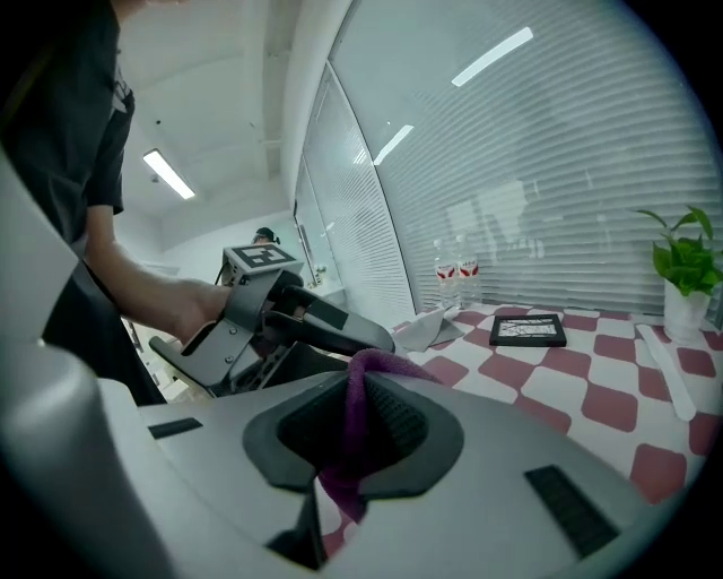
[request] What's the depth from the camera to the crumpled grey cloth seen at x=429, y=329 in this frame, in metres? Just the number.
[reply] 0.418
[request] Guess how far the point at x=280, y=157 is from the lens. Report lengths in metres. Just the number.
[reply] 2.565
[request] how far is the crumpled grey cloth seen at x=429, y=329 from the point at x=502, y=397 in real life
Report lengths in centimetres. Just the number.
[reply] 24.9
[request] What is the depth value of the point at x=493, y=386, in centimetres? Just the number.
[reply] 20.1
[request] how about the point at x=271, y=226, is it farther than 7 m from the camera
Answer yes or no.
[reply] no
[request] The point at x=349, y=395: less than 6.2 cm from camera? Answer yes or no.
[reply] no
